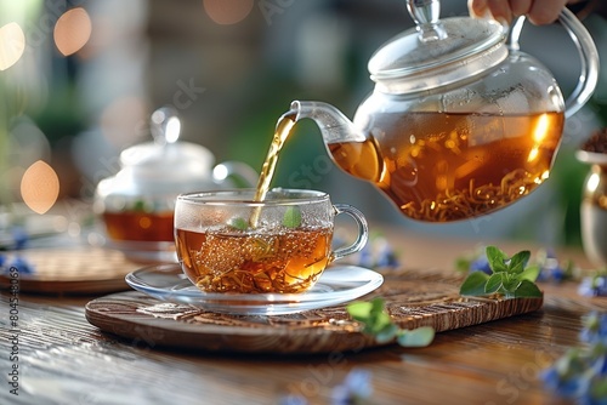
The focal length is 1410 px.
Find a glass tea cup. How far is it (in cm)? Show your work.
Pixel: (260, 240)
Edge pixels: (175, 240), (367, 235)
Span in pixels = √((367 − 175)² + (240 − 235)²) = 192 px
Physical span ≈ 10.9 cm
Depth = focal length × physical span / span in pixels = 1410 × 10.9 / 192 = 80.0 cm
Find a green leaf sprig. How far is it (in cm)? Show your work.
Pixel: (386, 325)
Edge pixels: (346, 307), (429, 343)
Span in pixels = √((429 − 346)² + (343 − 307)²) = 90 px
Physical span ≈ 4.8 cm
Depth = focal length × physical span / span in pixels = 1410 × 4.8 / 90 = 75.2 cm
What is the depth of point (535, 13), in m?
0.890
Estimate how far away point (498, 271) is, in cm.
85.7
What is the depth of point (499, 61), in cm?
86.2
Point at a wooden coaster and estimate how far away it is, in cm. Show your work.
Pixel: (307, 325)
Edge pixels: (96, 325), (540, 303)
Span in pixels = √((540 − 96)² + (325 − 303)²) = 445 px
Physical span ≈ 24.9 cm
Depth = focal length × physical span / span in pixels = 1410 × 24.9 / 445 = 78.9 cm
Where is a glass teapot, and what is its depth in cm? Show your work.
Pixel: (159, 184)
Edge pixels: (106, 229), (205, 148)
Span in pixels = √((205 − 106)² + (229 − 148)²) = 128 px
Physical span ≈ 10.1 cm
Depth = focal length × physical span / span in pixels = 1410 × 10.1 / 128 = 111.3 cm
